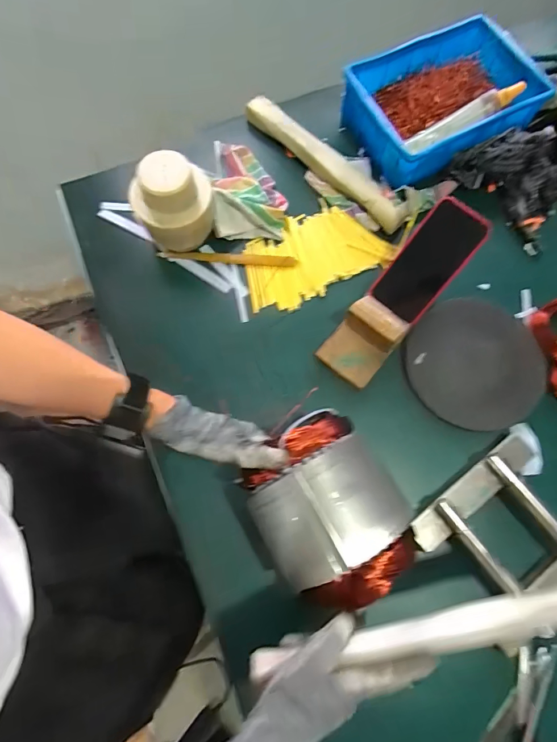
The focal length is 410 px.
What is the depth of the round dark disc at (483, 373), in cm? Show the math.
Edge pixels: (402, 364), (547, 365)
Physical size ≈ 20.6 cm
Size in pixels = √((547 − 402)² + (365 − 364)²) = 145 px
Distance from the camera = focal length × physical size / size in pixels = 410 × 20.6 / 145 = 58.2 cm
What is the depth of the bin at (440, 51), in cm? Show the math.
Edge pixels: (354, 140), (522, 49)
Physical size ≈ 32.1 cm
Size in pixels = √((522 − 354)² + (140 − 49)²) = 191 px
Distance from the camera = focal length × physical size / size in pixels = 410 × 32.1 / 191 = 68.9 cm
